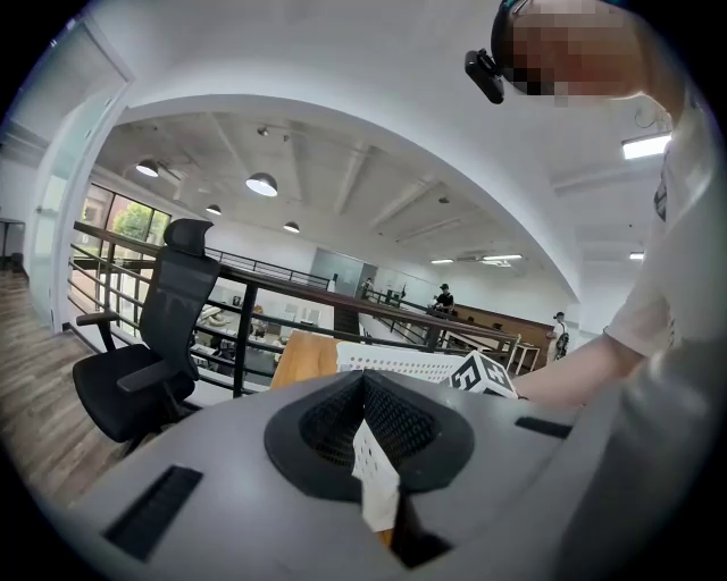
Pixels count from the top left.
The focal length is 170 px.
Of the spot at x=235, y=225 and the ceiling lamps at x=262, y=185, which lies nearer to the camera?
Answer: It looks like the ceiling lamps at x=262, y=185 is nearer.
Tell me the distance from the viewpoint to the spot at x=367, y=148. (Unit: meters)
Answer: Maybe 2.793 m.
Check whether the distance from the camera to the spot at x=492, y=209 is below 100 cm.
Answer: No.
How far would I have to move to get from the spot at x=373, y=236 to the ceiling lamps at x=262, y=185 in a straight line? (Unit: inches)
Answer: Approximately 191.4 in.
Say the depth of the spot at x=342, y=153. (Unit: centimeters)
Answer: The depth is 312.5 cm.
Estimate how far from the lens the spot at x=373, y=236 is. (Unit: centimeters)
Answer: Approximately 660.8 cm.
